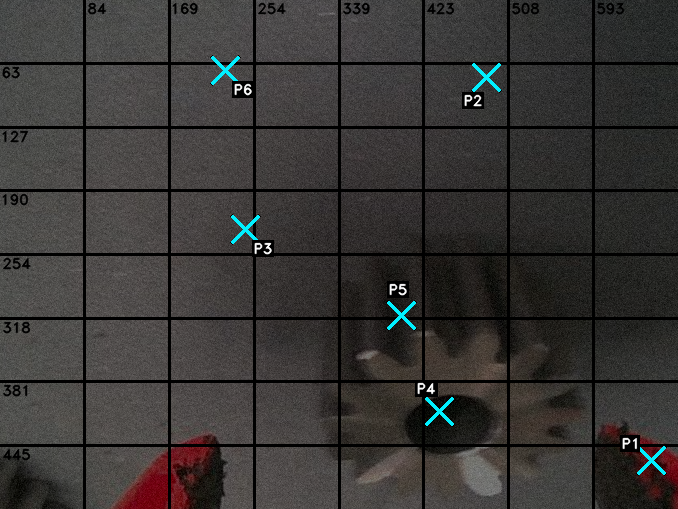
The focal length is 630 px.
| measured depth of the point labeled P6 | 0.091 m. |
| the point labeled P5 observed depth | 0.098 m. |
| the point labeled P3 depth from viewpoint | 0.106 m. |
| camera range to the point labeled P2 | 0.091 m. |
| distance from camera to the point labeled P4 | 0.106 m. |
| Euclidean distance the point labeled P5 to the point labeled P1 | 0.040 m. |
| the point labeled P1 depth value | 0.079 m. |
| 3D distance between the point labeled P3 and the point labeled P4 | 0.045 m. |
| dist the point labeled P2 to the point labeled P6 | 0.037 m. |
